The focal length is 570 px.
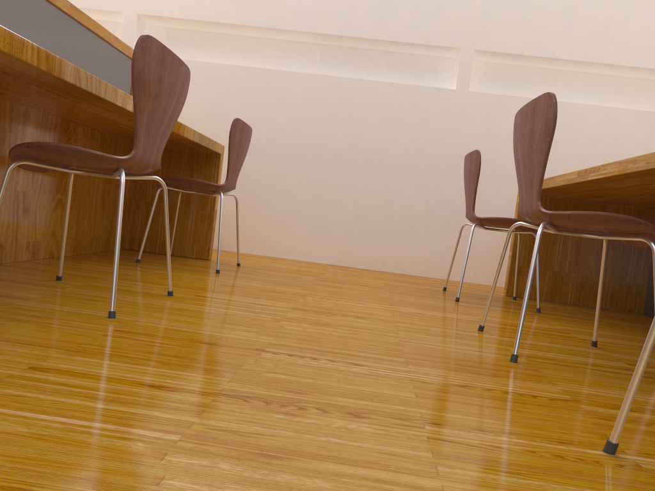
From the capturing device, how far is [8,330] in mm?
1130

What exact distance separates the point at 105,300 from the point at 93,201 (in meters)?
1.18

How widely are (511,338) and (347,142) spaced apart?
2166 millimetres

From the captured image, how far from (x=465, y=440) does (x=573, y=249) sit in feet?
8.08

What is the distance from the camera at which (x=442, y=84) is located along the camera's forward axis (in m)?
3.82

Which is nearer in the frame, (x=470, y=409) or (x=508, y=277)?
(x=470, y=409)

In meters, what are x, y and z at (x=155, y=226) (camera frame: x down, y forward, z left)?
(-0.10, 2.98, 0.91)

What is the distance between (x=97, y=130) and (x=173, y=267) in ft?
2.30

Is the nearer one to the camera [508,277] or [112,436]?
[112,436]

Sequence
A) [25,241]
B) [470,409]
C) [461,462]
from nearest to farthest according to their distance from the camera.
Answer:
1. [461,462]
2. [470,409]
3. [25,241]

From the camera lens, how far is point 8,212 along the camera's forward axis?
1976 millimetres

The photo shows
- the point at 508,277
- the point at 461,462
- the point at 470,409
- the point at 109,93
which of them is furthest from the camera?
the point at 508,277

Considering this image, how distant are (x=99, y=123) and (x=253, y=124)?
155 centimetres

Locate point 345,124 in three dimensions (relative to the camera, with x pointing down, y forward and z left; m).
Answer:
(-0.78, 3.65, -0.11)

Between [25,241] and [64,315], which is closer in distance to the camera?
[64,315]

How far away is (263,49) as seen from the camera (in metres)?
3.89

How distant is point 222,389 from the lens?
0.94 m

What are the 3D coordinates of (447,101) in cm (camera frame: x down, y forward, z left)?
(-91, 360, -76)

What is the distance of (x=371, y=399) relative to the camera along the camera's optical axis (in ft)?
3.21

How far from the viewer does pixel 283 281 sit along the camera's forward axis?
8.12 feet

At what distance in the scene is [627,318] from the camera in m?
2.75

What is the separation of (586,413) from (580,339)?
3.05ft

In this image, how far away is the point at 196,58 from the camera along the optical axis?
392cm
